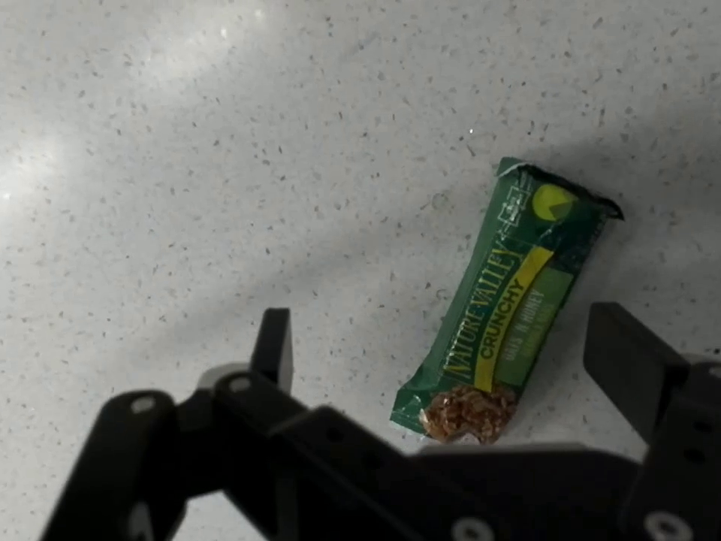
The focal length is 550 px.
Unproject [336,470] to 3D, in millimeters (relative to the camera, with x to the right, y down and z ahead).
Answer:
(-4, 30, 82)

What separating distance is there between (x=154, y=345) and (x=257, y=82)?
138 millimetres

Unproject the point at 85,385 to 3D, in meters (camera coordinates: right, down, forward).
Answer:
(-0.144, 0.060, 0.281)

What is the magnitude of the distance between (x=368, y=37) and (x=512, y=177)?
0.263 feet

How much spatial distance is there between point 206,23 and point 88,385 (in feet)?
0.620

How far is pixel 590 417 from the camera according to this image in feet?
0.850

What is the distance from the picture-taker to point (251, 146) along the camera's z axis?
23.7cm

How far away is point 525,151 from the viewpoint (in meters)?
0.227

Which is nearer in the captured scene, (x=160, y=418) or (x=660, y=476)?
(x=660, y=476)

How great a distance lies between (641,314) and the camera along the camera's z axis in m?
0.242

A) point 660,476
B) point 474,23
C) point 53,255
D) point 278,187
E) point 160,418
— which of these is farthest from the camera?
point 53,255

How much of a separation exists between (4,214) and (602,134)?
10.72 inches

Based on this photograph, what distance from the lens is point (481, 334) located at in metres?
0.224

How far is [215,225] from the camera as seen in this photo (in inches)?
9.80

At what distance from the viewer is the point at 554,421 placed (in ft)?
0.858

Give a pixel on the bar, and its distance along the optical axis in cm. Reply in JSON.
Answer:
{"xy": [504, 308], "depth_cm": 21.9}

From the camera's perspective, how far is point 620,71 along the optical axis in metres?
0.215

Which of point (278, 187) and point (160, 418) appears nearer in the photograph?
point (160, 418)
